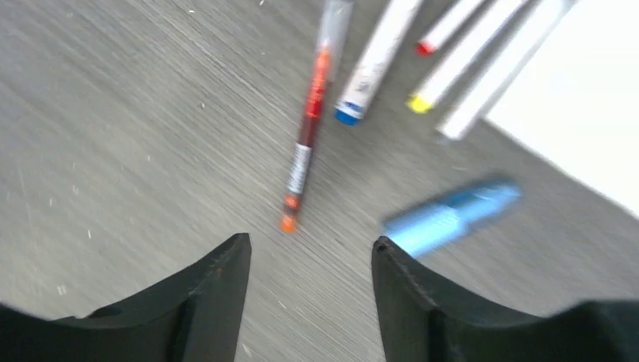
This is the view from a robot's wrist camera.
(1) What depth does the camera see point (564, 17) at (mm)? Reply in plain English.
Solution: From the viewpoint of this photo, point (564, 17) is 199 millimetres away.
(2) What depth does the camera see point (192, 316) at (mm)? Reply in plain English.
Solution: From the viewpoint of this photo, point (192, 316) is 86 millimetres away.
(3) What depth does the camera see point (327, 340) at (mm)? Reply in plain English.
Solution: From the viewpoint of this photo, point (327, 340) is 276 millimetres away.
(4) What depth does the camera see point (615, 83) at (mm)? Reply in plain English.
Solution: From the viewpoint of this photo, point (615, 83) is 192 millimetres away.
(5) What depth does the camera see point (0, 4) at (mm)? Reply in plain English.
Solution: From the viewpoint of this photo, point (0, 4) is 231 millimetres away.
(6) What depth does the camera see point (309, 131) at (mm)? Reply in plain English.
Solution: From the viewpoint of this photo, point (309, 131) is 232 millimetres away.
